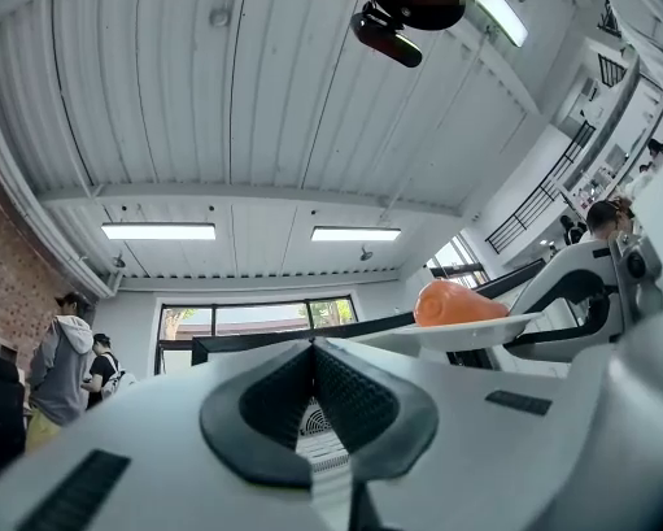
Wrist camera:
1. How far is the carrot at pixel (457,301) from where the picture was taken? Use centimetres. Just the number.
12
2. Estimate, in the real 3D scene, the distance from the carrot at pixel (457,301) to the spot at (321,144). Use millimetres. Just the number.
1826
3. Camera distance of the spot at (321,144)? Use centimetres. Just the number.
156
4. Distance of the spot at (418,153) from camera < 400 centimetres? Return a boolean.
true
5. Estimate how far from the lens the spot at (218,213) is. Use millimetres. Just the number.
1866
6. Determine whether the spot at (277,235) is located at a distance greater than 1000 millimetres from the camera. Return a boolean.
true
